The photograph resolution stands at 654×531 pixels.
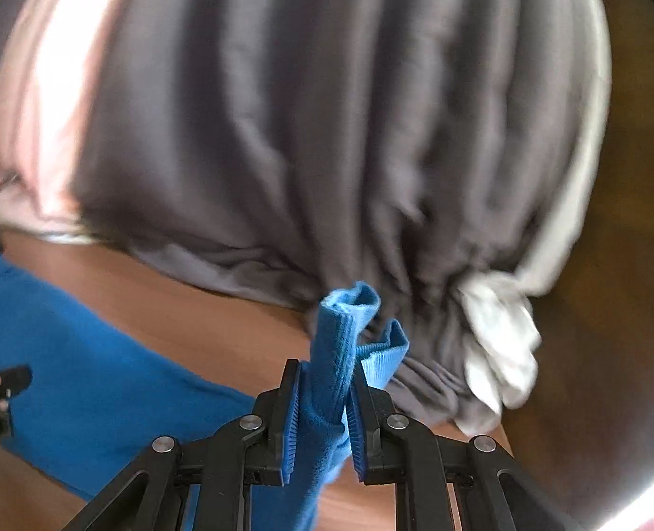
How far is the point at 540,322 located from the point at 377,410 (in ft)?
1.064

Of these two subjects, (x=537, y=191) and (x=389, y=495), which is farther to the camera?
(x=537, y=191)

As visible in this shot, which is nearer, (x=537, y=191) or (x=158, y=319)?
(x=537, y=191)

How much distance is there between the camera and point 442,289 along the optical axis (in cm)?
32.9

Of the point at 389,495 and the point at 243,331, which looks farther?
the point at 243,331

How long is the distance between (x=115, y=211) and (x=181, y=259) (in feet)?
0.613

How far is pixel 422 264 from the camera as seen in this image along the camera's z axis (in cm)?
30.1

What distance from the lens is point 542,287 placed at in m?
0.280

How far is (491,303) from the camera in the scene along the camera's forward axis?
0.301 meters

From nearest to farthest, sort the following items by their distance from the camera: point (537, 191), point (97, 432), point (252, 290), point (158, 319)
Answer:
point (97, 432)
point (537, 191)
point (158, 319)
point (252, 290)

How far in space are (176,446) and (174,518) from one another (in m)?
0.021

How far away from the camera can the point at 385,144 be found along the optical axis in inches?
9.50

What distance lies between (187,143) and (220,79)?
121 millimetres

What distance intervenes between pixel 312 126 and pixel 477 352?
0.315 metres

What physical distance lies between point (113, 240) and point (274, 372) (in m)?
0.402

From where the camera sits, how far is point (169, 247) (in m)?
0.425

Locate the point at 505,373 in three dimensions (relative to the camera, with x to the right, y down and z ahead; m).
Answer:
(0.206, 0.120, 0.271)

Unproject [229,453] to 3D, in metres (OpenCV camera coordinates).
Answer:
(-0.024, 0.047, 0.059)

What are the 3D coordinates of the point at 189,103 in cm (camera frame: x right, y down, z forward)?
(-18.9, -23.2, 33.0)

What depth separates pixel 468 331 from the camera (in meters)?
0.316

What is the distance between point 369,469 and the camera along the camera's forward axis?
0.060 meters

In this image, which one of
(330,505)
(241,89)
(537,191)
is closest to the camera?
(330,505)

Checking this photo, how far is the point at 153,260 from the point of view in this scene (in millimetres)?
424
